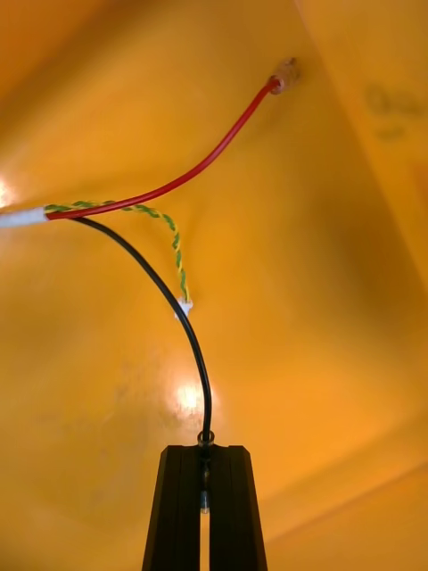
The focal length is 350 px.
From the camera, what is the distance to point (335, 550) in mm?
205

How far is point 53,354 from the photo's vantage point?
148mm

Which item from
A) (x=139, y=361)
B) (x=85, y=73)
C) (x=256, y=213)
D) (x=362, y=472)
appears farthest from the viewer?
(x=362, y=472)

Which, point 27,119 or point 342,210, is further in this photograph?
point 342,210

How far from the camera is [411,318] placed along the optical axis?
0.159 m

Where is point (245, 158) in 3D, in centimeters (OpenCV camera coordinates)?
(1.4, -4.4, 12.2)

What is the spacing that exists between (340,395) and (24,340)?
5.83 inches

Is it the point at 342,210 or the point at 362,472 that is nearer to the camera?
the point at 342,210

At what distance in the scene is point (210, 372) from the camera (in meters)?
0.160

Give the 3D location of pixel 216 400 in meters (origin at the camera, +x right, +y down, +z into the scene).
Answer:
(0.005, 0.055, 0.167)

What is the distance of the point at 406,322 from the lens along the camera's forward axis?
0.524ft

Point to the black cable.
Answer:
(189, 330)

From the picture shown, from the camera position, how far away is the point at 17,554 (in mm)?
205

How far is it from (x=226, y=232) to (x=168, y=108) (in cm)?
4.7

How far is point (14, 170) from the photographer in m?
0.116

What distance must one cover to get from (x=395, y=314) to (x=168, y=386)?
0.108m

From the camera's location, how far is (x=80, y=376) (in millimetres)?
154

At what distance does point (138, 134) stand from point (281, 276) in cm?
7.5
